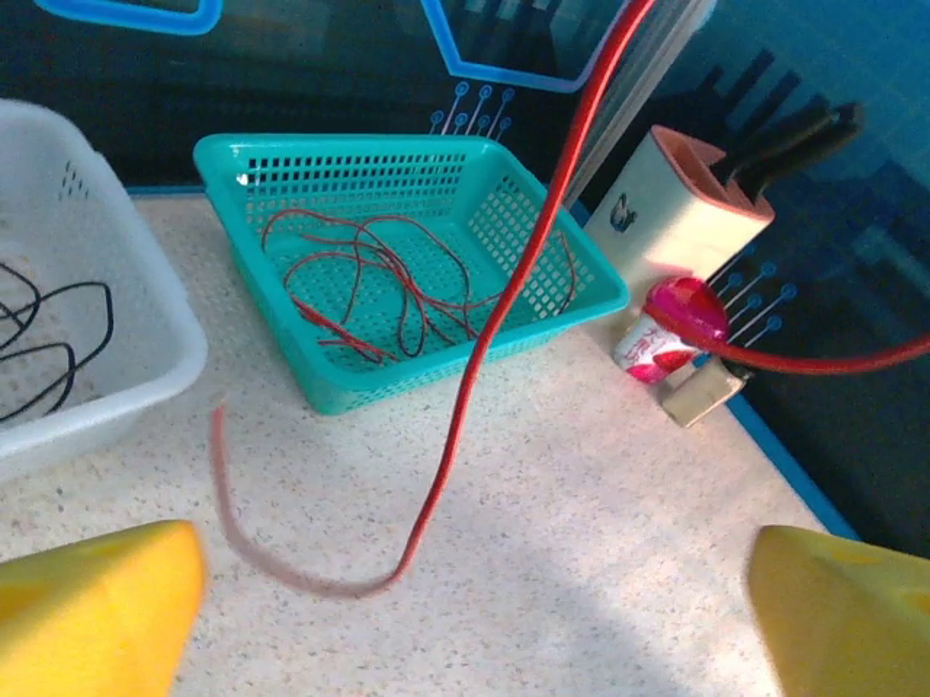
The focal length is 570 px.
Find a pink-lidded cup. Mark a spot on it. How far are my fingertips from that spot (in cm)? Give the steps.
Where the fingertips would meet: pixel (472, 555), depth ~ 9.3 cm
Pink-lidded cup: pixel (650, 352), depth ~ 62.4 cm
Forward = object depth - fingertip depth = 62.4 - 9.3 = 53.1 cm
Right of the fingertips ~ 20.3 cm
Down from the fingertips ~ -2.9 cm
Distance = sqrt(forward**2 + right**2 + down**2) = sqrt(53.1**2 + 20.3**2 + (-2.9)**2) = 56.9 cm
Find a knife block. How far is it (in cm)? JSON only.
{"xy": [666, 221], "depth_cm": 57.9}
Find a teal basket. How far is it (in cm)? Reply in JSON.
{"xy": [459, 185], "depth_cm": 66.1}
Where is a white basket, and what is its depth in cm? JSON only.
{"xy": [73, 228], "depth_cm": 39.7}
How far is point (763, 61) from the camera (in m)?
0.655
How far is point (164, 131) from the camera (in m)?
0.518
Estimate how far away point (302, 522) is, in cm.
40.1
